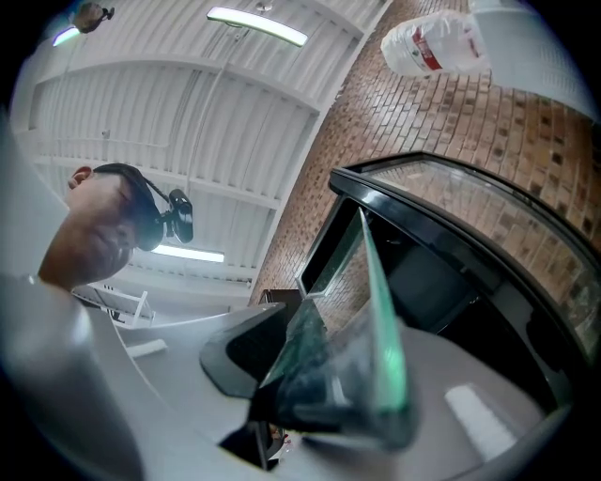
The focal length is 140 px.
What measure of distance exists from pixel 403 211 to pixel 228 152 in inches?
83.10

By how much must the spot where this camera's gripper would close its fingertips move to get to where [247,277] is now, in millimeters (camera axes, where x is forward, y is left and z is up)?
(2781, 1164, -837)

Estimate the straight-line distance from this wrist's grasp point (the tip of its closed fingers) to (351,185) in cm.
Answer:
25.0

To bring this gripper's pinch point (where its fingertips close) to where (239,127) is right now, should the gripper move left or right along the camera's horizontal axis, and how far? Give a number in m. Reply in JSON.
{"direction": "left", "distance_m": 0.787}

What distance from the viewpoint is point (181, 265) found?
2.160 m

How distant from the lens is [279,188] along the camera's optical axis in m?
2.131

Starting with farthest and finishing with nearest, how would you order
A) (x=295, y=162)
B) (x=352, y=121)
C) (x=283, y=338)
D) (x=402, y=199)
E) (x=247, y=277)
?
(x=247, y=277)
(x=295, y=162)
(x=352, y=121)
(x=402, y=199)
(x=283, y=338)

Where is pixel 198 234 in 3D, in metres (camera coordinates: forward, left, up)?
(2.036, 1.698, 0.035)

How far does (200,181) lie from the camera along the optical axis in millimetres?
1608

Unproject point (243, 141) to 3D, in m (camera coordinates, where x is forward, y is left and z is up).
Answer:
(1.591, 0.766, 1.259)

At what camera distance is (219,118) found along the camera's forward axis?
131.9cm

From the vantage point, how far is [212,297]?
238.4 cm

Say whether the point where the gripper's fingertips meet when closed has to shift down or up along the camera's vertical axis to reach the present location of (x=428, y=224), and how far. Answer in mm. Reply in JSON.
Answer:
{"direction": "up", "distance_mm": 68}

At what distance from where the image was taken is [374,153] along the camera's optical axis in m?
0.737

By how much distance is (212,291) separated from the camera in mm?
2417

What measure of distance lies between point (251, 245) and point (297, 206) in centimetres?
140.8

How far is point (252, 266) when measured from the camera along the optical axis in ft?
9.099

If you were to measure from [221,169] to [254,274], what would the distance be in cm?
192.6

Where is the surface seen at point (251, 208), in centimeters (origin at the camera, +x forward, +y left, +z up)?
(213.7, 79.4, 44.8)

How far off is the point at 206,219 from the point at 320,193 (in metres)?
1.835

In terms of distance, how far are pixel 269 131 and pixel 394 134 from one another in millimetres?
1625

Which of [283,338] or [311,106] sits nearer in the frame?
[283,338]

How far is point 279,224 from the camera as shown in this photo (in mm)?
1901

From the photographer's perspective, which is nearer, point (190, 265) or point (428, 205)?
point (428, 205)

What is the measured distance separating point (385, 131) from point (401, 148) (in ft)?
0.651

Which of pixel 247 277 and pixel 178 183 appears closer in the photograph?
pixel 178 183

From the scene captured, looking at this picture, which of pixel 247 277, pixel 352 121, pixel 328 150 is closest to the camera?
pixel 352 121
